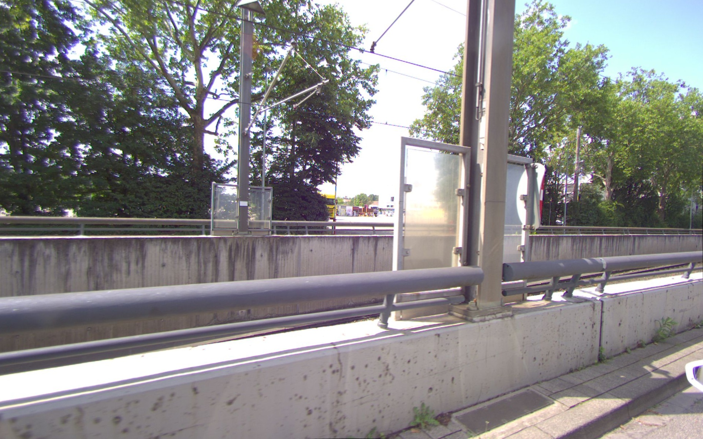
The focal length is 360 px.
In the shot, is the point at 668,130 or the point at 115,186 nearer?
the point at 115,186

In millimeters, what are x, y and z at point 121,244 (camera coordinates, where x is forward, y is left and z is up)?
(8076, 5216, -486)

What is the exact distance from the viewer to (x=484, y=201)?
2.75m

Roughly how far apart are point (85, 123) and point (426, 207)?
18649 mm

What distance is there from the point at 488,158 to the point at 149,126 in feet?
73.3

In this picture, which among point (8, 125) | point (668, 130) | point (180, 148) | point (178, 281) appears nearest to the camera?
point (178, 281)

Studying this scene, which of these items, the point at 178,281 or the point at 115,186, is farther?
the point at 115,186

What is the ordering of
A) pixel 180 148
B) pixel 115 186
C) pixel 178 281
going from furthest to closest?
pixel 180 148, pixel 115 186, pixel 178 281

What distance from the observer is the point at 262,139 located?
19645 millimetres

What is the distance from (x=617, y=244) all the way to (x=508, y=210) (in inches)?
854

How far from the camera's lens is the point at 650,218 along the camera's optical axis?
47806mm

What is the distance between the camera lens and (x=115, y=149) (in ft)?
55.0

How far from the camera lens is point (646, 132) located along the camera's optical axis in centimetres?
3519

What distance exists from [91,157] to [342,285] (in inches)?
532

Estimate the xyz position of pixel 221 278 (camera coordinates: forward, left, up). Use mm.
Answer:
(9218, 3387, -1382)

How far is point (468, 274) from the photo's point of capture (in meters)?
2.59

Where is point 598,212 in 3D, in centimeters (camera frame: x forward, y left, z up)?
(3928, -2656, 97)

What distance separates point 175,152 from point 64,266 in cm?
1274

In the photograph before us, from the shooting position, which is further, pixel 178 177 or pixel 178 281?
pixel 178 177

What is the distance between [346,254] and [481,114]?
8.60 metres

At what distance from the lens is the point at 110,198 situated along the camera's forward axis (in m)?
16.8

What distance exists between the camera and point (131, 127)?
17.2 metres

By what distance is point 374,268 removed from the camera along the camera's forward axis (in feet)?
38.5
